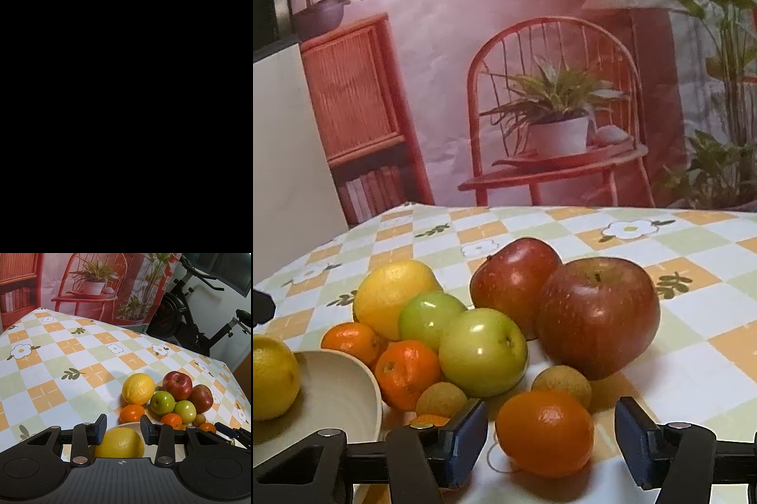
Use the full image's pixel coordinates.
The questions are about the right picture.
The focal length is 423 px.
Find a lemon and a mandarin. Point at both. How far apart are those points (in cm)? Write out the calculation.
Lemon: at (258, 376), depth ≈ 19.9 cm
Mandarin: at (544, 434), depth ≈ 14.4 cm
Gap in the image plane ≈ 16.8 cm
Depth gap = 19.9 - 14.4 = 5.5 cm
Straight-line distance = sqrt(gap in the image plane^2 + depth gap^2) = sqrt(16.8^2 + 5.5^2) = 17.7 cm
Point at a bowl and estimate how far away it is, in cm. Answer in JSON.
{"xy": [332, 409], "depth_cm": 22.3}
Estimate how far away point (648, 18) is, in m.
0.815
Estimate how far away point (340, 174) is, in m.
0.816
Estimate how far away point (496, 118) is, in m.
0.860
